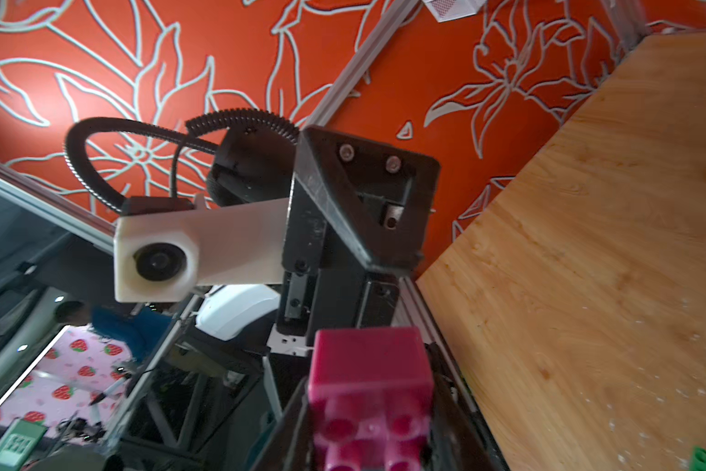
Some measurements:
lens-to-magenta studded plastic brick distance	0.074 m
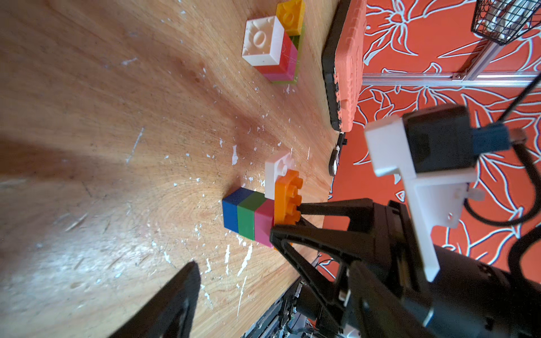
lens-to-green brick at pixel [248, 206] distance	0.185 m
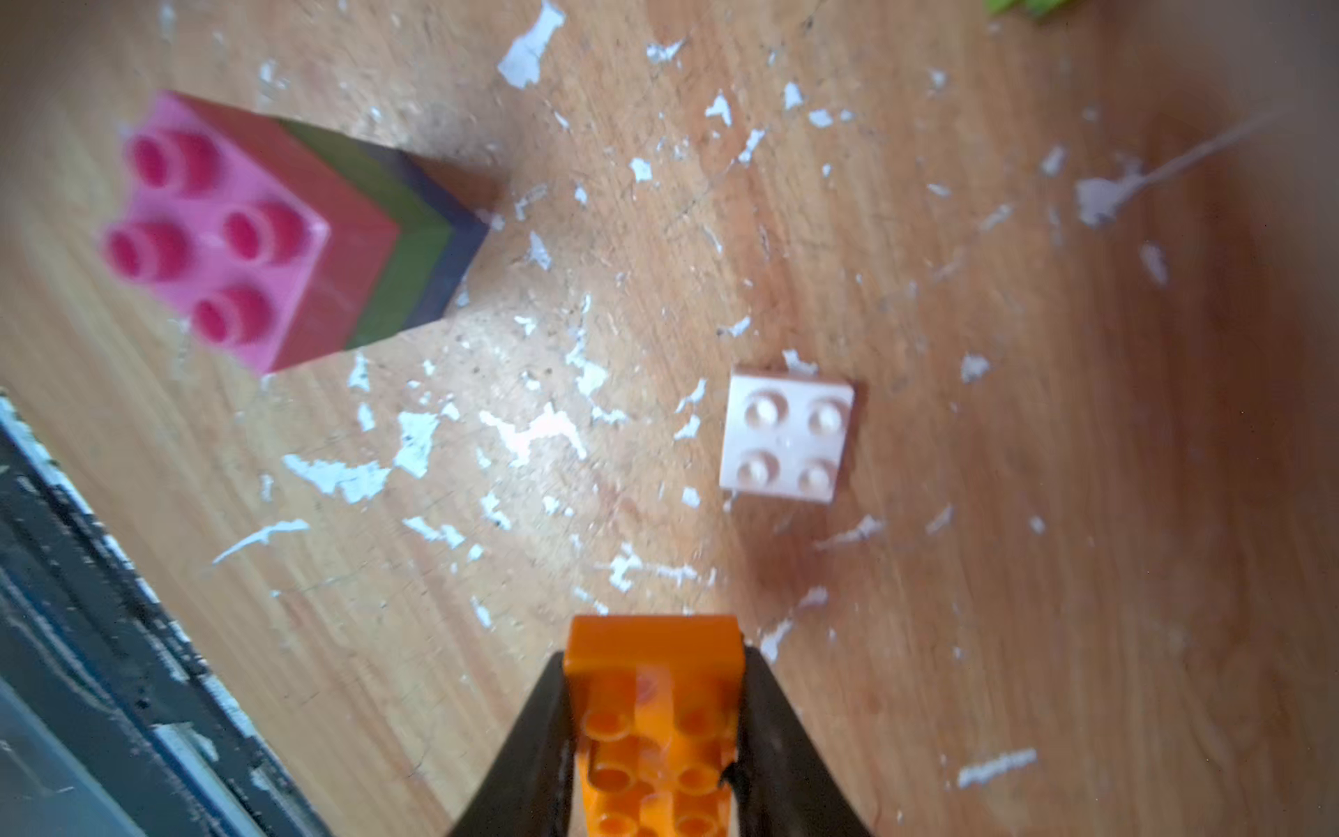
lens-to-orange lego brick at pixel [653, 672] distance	0.081 m
